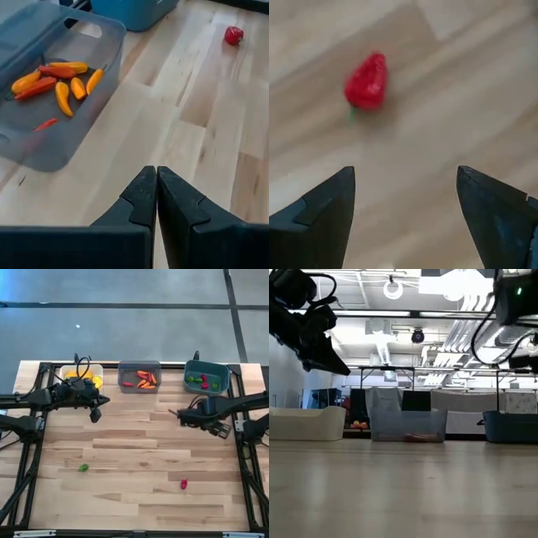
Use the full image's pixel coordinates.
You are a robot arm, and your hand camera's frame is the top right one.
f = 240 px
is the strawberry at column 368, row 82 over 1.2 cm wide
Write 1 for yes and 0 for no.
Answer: 1
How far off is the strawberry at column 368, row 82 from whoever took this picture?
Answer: 15.8 cm
